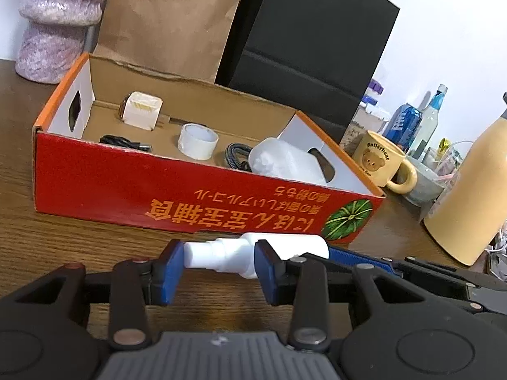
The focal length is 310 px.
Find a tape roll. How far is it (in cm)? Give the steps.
Pixel: (198, 141)
Endpoints: (179, 137), (215, 146)
Size in the image = √((215 - 179)² + (146 - 137)²) = 37 px
Physical size ≈ 4.4 cm
Depth = focal length · physical size / size in the image = 310 · 4.4 / 37 = 36.9 cm
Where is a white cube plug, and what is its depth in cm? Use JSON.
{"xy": [141, 111], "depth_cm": 36.4}
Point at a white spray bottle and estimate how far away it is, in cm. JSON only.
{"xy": [288, 247], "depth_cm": 17.0}
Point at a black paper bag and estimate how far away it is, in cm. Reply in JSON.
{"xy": [313, 32], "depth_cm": 44.2}
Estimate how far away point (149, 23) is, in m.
0.423
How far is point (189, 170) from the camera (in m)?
0.209
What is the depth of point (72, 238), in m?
0.198
